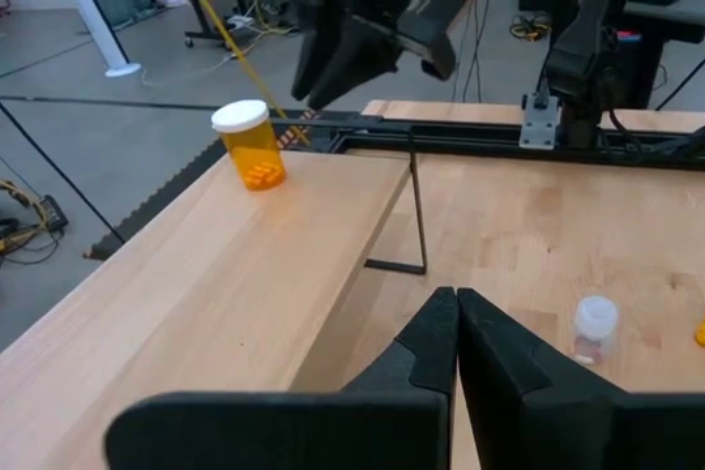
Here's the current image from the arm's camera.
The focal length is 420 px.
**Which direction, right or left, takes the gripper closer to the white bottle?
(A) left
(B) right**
(B) right

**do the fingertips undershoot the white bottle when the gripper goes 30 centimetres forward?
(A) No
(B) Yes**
(A) No

